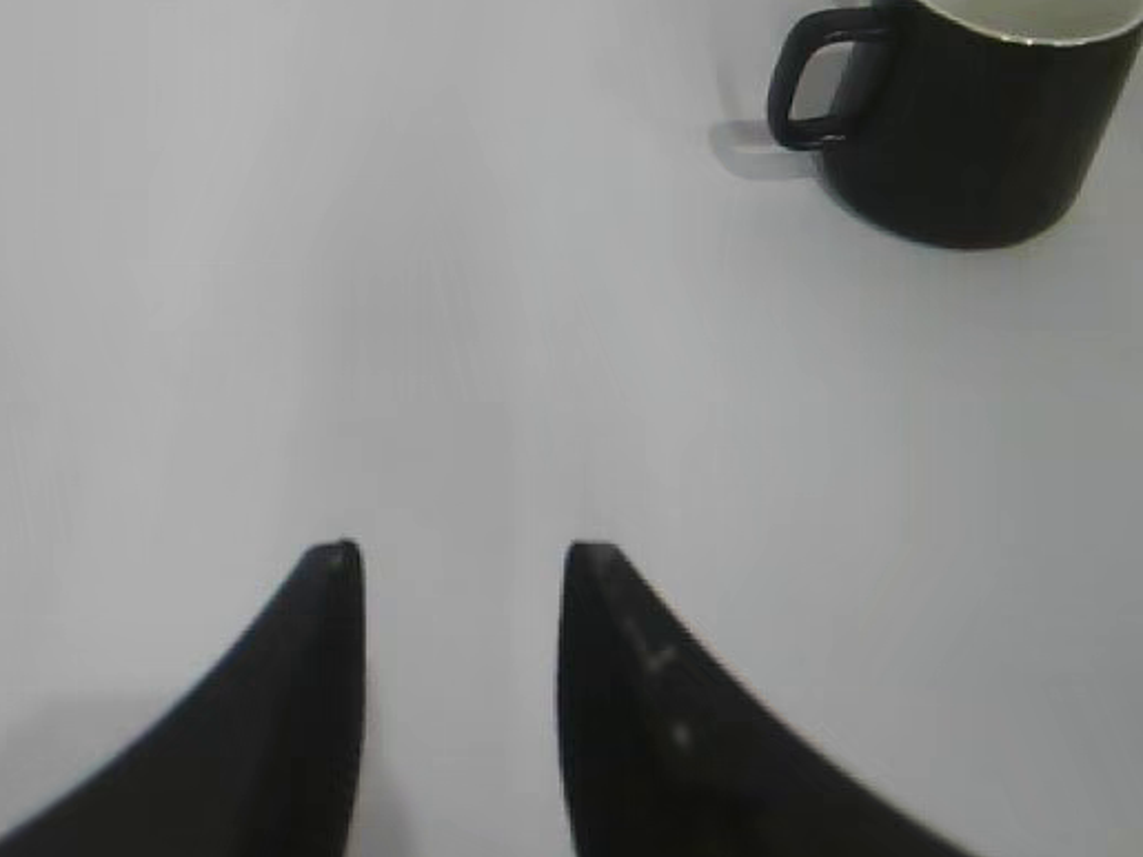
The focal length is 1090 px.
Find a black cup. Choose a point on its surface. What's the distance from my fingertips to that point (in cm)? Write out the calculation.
Where the fingertips would meet: pixel (458, 651), depth ≈ 12.0 cm
Black cup: pixel (977, 78), depth ≈ 33.5 cm
Ahead = object depth − fingertip depth = 33.5 − 12.0 = 21.5 cm
Right of the fingertips ≈ 16.3 cm
Down from the fingertips ≈ -11.2 cm
Total distance = √(ahead² + right² + down²) = √(21.5² + 16.3² + (-11.2)²) = 29.2 cm
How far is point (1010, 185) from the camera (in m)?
0.357
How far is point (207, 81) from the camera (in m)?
0.478
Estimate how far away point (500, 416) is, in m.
0.352
